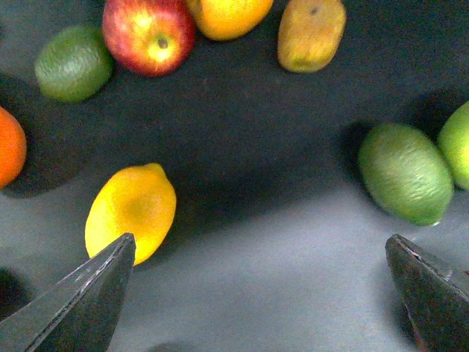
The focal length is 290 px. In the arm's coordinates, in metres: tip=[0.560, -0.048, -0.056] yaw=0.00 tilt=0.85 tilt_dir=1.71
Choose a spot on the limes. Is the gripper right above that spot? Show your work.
Limes: pixel (404, 172)
Where the gripper would land: (270, 263)
Gap right in the image: about 0.100 m
Gap up in the image: about 0.062 m
Image right, in the arm's axes = (cos(yaw), sin(yaw)) = (cos(0.00), sin(0.00)) = (1.000, 0.000)
Image up, in the arm's axes = (-sin(yaw), cos(yaw)) = (0.000, 1.000)
Move = gap right * image right + gap up * image up = 0.100 * (1.000, 0.000) + 0.062 * (0.000, 1.000) = (0.100, 0.062) m
Target = tip + move = (0.560, -0.048) + (0.100, 0.062) = (0.660, 0.014) m
Distance to move = sqrt(0.100^2 + 0.062^2) = 0.118 m
Lined up (within 0.02 m)? 0.118 >= 0.02, so no
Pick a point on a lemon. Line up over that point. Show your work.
Lemon: pixel (133, 211)
Where the gripper would land: (270, 263)
Gap right in the image: about -0.097 m
Gap up in the image: about 0.033 m
Image right, in the arm's axes = (cos(yaw), sin(yaw)) = (cos(0.00), sin(0.00)) = (1.000, 0.000)
Image up, in the arm's axes = (-sin(yaw), cos(yaw)) = (0.000, 1.000)
Move = gap right * image right + gap up * image up = -0.097 * (1.000, 0.000) + 0.033 * (0.000, 1.000) = (-0.097, 0.033) m
Target = tip + move = (0.560, -0.048) + (-0.097, 0.033) = (0.463, -0.015) m
Distance to move = sqrt((-0.097)^2 + 0.033^2) = 0.102 m
Lined up before moving (within 0.02 m)? 0.102 >= 0.02, so no
